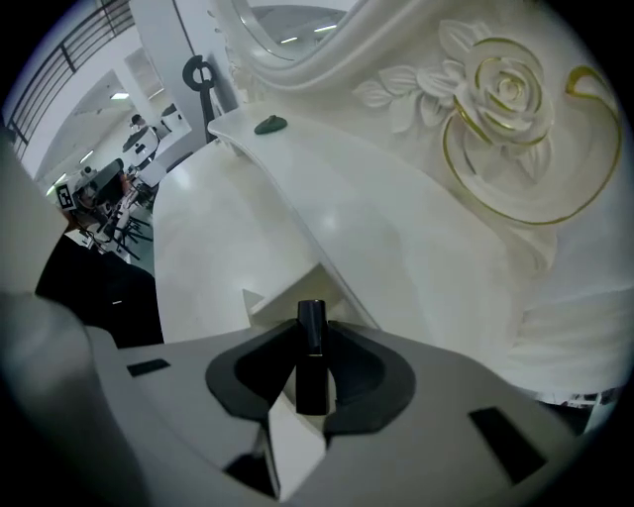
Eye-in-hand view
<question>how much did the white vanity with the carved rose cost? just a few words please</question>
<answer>can't tell from a photo</answer>
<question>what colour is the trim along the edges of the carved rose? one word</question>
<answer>gold</answer>
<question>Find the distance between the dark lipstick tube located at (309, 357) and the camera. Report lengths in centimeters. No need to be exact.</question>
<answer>Approximately 10 centimetres</answer>
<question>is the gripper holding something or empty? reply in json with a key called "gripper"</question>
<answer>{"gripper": "holding something"}</answer>
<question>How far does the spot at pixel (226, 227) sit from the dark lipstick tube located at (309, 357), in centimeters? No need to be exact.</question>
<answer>Approximately 25 centimetres</answer>
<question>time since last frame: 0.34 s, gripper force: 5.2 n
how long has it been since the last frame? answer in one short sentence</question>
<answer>it's been 0.34 s since the last frame.</answer>
